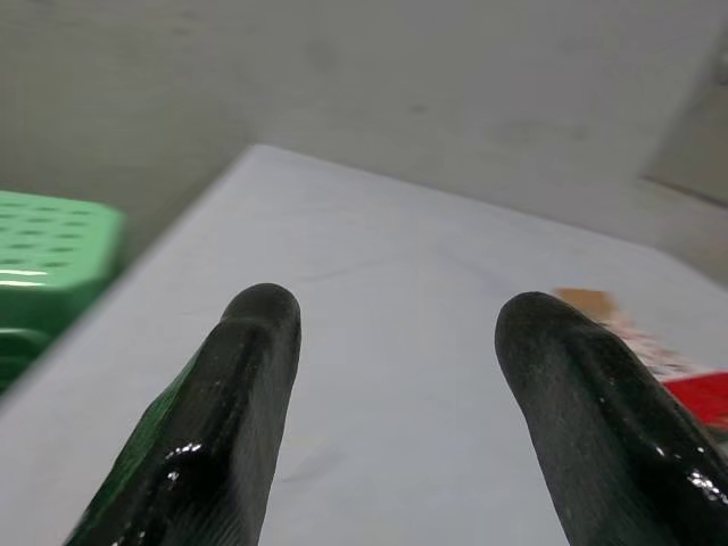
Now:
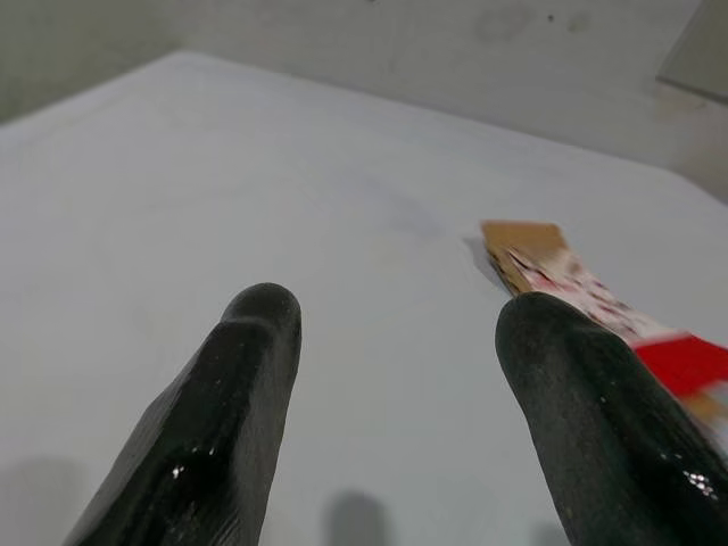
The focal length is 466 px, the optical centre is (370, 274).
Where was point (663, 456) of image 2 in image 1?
on the gripper
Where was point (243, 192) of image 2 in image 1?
[381, 266]
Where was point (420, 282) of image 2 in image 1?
hidden
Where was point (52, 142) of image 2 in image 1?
[241, 227]
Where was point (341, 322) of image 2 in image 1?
[492, 356]
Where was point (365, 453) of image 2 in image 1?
hidden
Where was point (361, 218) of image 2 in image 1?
[465, 287]
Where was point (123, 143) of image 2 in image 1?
[282, 228]
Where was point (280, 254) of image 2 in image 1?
[431, 311]
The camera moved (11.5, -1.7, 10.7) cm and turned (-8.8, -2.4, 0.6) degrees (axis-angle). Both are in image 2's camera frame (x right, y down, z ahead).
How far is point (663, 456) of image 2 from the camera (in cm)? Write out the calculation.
Same point in image 1: it moves with the camera, so can't triangulate
Depth by eye: about 5.9 cm
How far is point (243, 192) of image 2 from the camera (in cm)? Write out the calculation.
Same point in image 1: (381, 266)
Lens distortion: small
With the camera's turn undone = (381, 266) rotated by (8.8, 2.4, -0.6) degrees = (400, 193)
Disparity in x = 400 - 243 = 157 px
Pixels from centre = 400 - 370 = 30 px
Depth = (focal length * move right - pixels from centre * move ahead) / disparity = (466 * 11.5 - 30 * 10.7) / 157 = (5359 - 321) / 157 = 5038 / 157 = 32.1 cm
